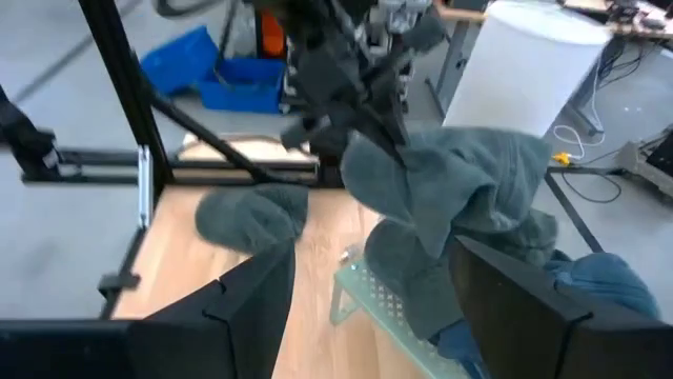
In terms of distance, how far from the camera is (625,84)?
335.7 centimetres

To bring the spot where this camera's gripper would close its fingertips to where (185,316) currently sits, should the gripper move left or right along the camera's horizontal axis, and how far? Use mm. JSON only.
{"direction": "left", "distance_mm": 37}

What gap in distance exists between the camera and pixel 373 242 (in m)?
0.461

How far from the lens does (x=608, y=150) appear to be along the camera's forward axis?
253.2cm

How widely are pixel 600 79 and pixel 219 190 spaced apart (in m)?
2.990

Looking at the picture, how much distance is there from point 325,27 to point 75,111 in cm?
276.3

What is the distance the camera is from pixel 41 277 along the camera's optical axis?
4.577 ft

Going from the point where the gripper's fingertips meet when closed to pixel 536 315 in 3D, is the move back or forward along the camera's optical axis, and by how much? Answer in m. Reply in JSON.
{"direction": "back", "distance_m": 0.044}

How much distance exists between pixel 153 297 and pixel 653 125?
3.815m

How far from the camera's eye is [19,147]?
25.25 inches

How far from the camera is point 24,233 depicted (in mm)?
1538

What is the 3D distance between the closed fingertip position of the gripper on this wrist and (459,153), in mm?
226

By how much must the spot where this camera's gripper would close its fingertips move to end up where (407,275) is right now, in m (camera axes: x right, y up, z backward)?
(0.071, -0.080, -0.289)

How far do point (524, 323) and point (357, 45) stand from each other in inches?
10.06

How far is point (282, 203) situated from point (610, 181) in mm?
2523

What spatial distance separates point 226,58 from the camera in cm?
259.4

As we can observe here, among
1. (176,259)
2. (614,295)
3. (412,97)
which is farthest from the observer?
(412,97)

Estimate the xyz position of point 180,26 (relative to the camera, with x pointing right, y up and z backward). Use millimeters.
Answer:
(-1598, 1666, -3389)

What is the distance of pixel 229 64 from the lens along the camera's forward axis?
2572 millimetres

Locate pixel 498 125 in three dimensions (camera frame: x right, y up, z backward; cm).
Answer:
(24.5, 10.0, -51.3)

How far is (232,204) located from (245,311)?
635 millimetres

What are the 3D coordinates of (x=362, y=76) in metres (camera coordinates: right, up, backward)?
(0.021, 0.102, -0.298)

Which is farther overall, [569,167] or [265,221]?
[569,167]

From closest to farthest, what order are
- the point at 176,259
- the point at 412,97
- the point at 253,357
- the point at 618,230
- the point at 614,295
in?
the point at 253,357 → the point at 614,295 → the point at 176,259 → the point at 618,230 → the point at 412,97

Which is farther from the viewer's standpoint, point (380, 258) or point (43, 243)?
point (43, 243)

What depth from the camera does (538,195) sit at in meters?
2.115

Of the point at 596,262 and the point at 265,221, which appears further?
the point at 265,221
